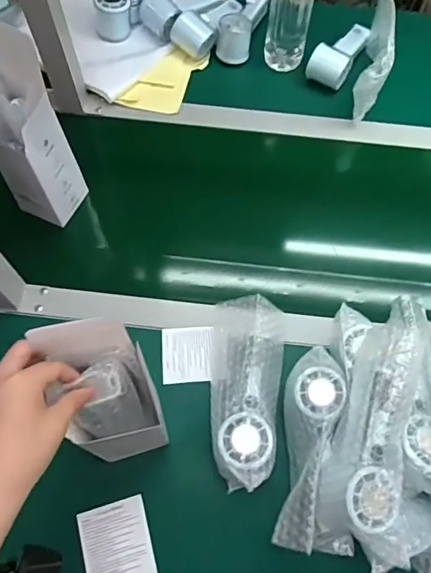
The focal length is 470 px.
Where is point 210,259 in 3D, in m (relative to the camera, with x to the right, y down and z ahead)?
(-0.014, -0.071, 1.241)

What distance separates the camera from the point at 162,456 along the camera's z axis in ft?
1.77

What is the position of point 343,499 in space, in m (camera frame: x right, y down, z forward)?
(0.117, 0.195, 0.426)

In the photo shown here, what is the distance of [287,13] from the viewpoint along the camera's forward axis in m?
0.72

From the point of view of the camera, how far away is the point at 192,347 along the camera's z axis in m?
0.59

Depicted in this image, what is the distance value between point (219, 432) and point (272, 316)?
0.15 m

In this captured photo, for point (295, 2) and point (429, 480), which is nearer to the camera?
point (429, 480)

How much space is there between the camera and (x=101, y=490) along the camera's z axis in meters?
0.52

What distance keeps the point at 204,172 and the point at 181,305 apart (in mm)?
587

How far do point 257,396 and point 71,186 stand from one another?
1.238 ft

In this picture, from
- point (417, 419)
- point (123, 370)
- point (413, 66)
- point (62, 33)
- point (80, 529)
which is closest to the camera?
point (123, 370)

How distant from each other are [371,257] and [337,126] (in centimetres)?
47.6

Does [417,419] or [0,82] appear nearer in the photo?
[417,419]

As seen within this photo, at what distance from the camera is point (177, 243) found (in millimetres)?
1203

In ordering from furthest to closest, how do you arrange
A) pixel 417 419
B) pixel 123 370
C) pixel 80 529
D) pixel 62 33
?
1. pixel 62 33
2. pixel 80 529
3. pixel 417 419
4. pixel 123 370

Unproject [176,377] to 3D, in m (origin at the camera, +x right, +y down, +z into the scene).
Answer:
(-0.048, 0.111, 0.572)

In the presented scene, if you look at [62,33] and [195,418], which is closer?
[195,418]

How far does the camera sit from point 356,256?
3.765 ft

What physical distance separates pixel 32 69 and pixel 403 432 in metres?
0.53

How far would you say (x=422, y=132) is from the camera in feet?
2.56

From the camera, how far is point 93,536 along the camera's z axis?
0.50 m

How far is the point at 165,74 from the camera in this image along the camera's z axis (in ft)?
2.53

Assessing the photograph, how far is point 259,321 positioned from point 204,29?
1.691 feet
